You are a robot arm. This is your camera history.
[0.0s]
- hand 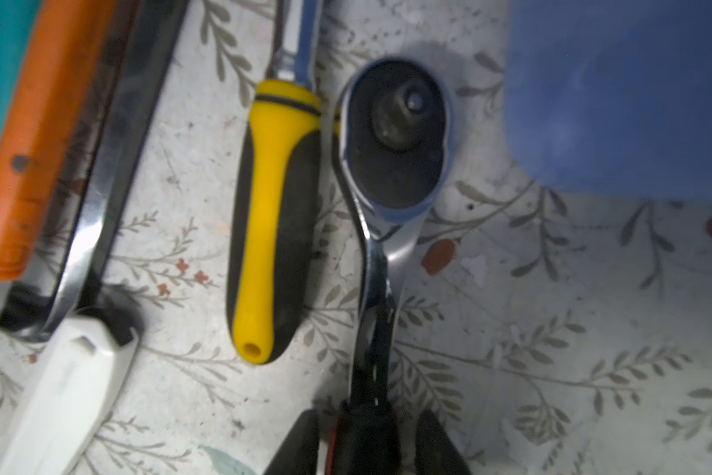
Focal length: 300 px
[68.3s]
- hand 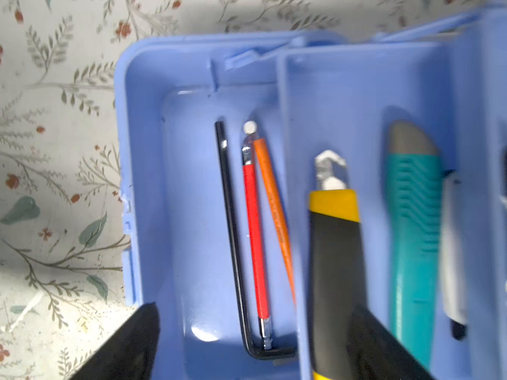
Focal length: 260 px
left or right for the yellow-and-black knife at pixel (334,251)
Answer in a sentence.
Relative to my fingers, the yellow-and-black knife at pixel (334,251) is on my right.
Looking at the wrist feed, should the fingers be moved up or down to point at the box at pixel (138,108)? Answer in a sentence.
As shown by the wrist cam, the gripper reaches the box at pixel (138,108) in aim by moving up.
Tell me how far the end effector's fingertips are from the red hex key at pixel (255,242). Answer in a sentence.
The straight-line distance between the gripper tips and the red hex key at pixel (255,242) is 13.1 cm.
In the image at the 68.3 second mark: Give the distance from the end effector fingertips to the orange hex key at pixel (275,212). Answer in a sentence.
Distance from the claw tips to the orange hex key at pixel (275,212) is estimated at 13.6 cm.
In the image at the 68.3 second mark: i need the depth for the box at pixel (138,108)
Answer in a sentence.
Along the camera's viewing axis, the box at pixel (138,108) is 17.2 cm out.
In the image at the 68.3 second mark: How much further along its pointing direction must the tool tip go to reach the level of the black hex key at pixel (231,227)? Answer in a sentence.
The axial distance from the jaws to the black hex key at pixel (231,227) is 12.2 cm.
